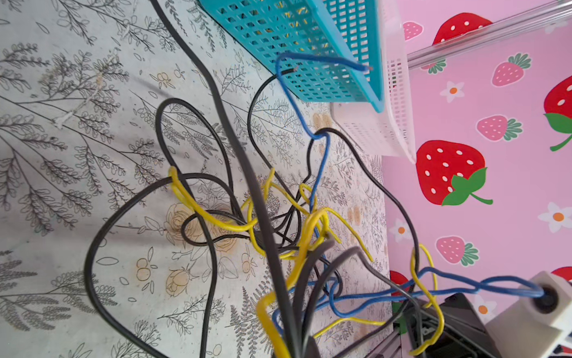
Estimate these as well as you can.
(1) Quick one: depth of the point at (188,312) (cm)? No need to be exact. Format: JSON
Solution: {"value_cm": 20}
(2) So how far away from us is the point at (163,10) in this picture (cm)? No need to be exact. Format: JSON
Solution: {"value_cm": 22}
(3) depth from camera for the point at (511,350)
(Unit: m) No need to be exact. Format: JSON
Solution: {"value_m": 0.22}
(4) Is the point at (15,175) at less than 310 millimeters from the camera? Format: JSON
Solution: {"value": true}
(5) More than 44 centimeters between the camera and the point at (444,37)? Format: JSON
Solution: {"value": true}
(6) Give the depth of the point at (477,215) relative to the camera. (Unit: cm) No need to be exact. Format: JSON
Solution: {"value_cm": 67}
